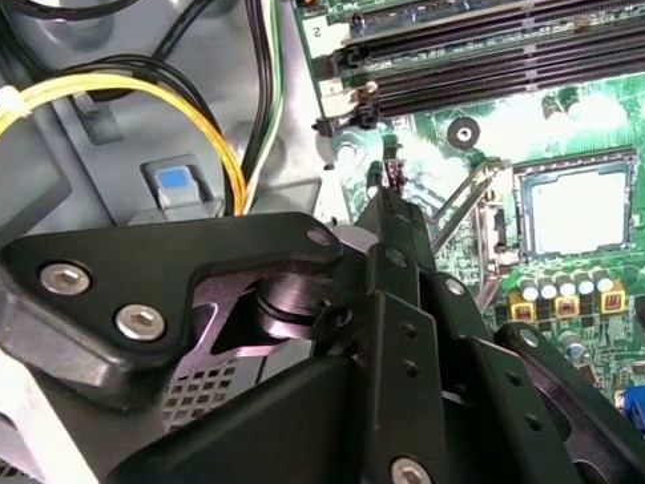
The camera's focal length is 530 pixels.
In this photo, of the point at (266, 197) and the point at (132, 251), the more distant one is the point at (266, 197).
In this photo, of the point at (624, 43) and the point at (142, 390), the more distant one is the point at (624, 43).
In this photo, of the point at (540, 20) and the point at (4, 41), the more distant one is the point at (4, 41).
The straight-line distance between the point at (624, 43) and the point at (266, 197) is 13.9 cm.
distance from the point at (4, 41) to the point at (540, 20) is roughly 18.9 cm
